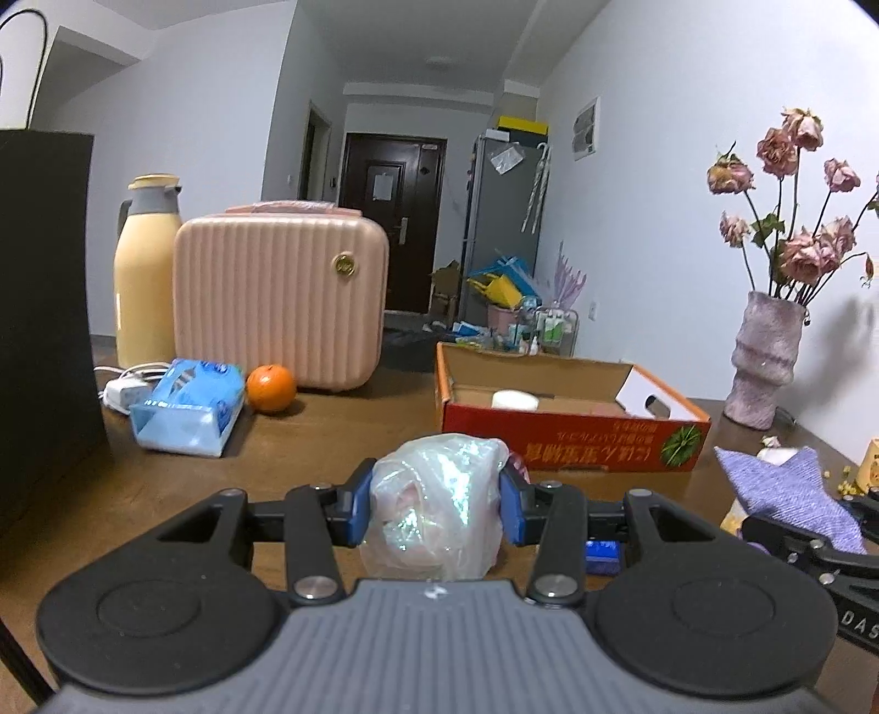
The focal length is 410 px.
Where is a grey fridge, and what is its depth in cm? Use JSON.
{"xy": [502, 219], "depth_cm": 296.0}
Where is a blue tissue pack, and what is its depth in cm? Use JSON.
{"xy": [190, 407], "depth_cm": 34.7}
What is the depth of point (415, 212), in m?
4.616
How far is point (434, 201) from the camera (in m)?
4.591
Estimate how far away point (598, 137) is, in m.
1.870
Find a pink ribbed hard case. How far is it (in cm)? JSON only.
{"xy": [281, 305], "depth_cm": 50.5}
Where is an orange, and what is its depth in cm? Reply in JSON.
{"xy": [270, 386], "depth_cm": 46.3}
